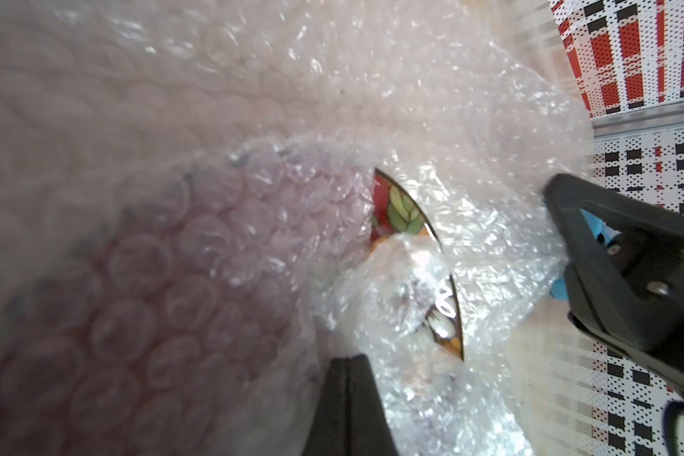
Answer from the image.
Along the gripper's pointing direction, the bubble wrap near x=174, y=104 lies ahead of the fingertips by 0.5 in.
Compared with the fingertips, the bubble wrap near x=174, y=104 sits off to the side by 1.7 in left.
